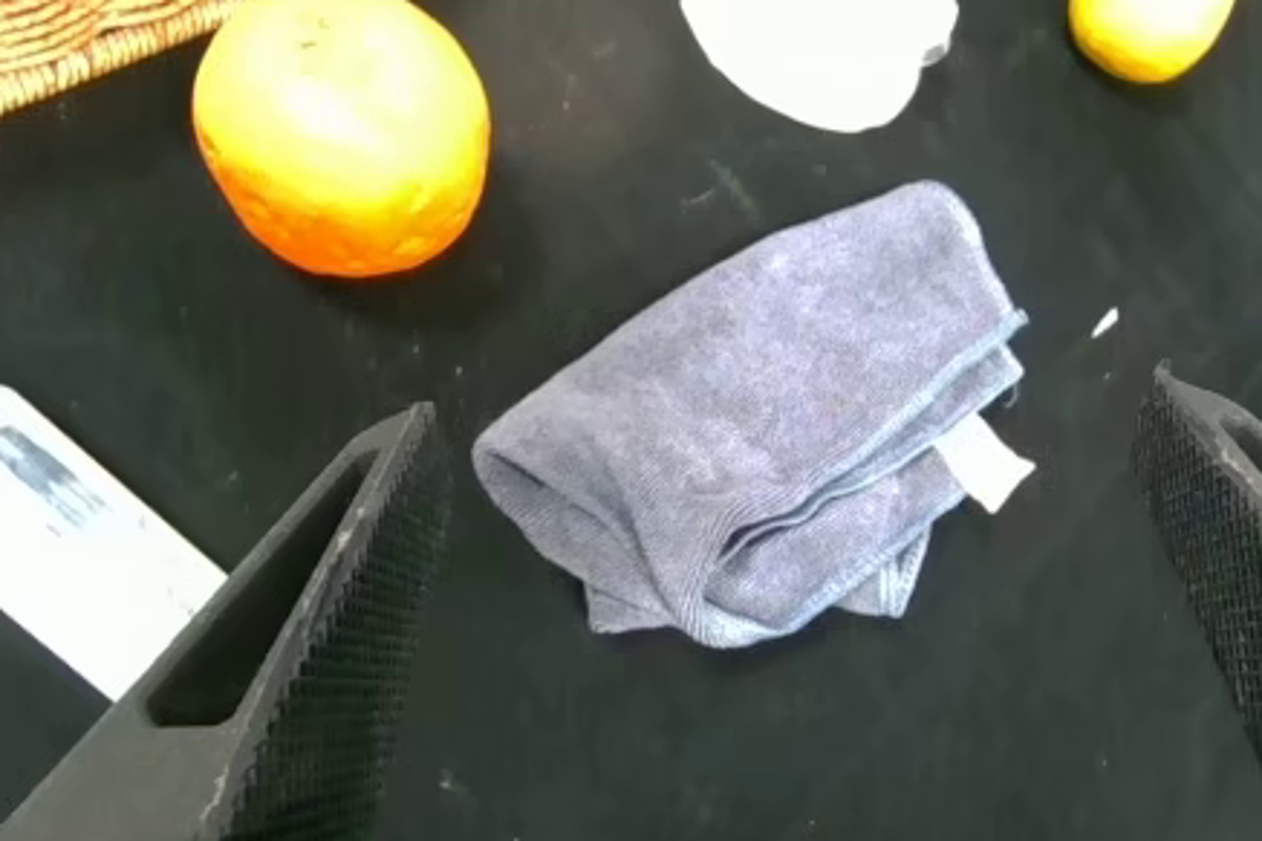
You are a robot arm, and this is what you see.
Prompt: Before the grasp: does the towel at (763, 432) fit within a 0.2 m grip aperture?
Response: Yes

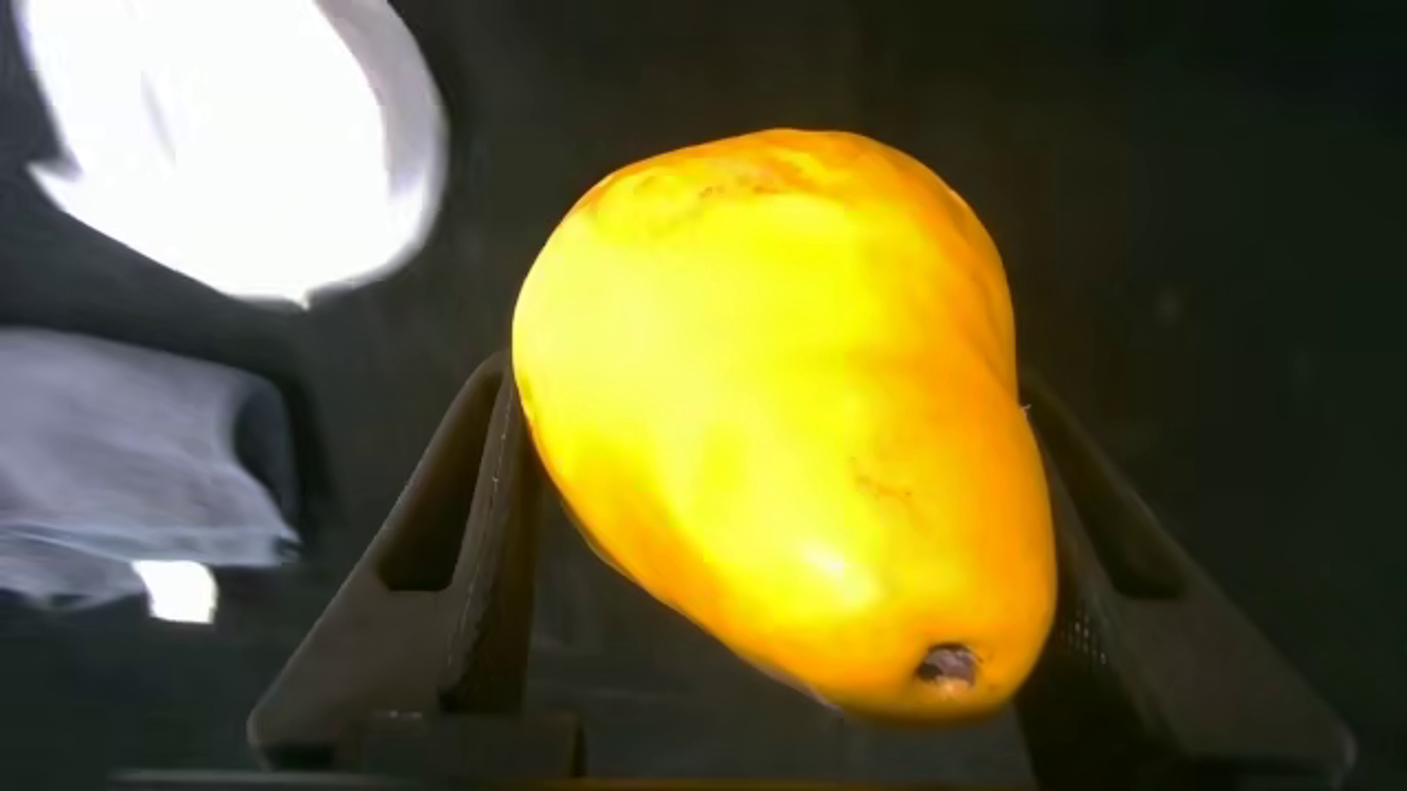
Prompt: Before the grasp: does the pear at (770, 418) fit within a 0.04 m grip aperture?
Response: No

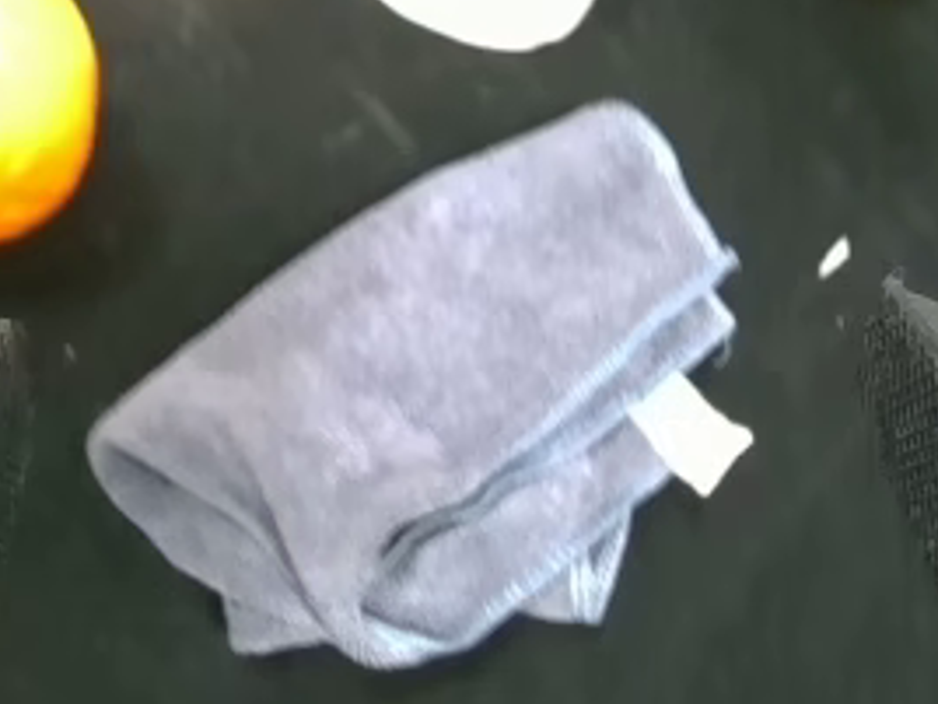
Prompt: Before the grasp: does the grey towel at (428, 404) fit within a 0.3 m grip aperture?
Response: Yes

